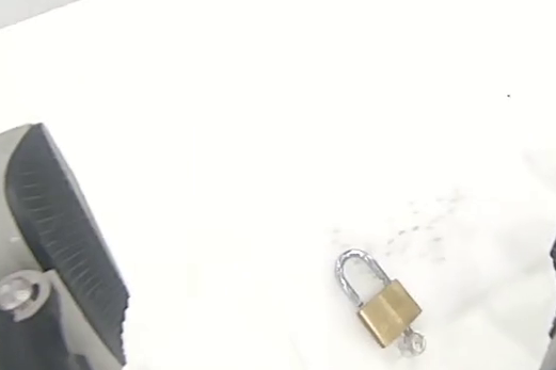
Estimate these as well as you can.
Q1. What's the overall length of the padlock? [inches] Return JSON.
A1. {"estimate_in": 3.9}

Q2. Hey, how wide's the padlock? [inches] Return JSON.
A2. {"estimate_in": 1.7}

